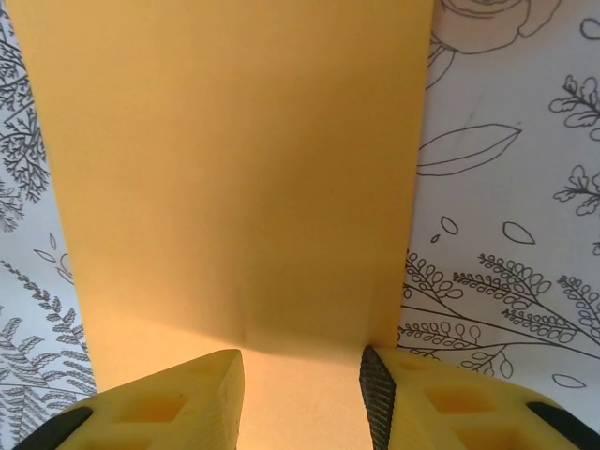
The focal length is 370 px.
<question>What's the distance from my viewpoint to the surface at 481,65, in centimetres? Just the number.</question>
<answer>6.6</answer>
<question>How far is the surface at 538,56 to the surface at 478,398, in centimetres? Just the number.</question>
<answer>6.2</answer>
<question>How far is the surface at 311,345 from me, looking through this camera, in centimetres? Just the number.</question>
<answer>9.5</answer>
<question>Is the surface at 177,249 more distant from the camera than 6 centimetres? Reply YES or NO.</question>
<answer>YES.</answer>
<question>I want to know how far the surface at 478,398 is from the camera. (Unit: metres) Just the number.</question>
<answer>0.067</answer>
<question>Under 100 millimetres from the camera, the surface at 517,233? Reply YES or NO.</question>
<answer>YES.</answer>
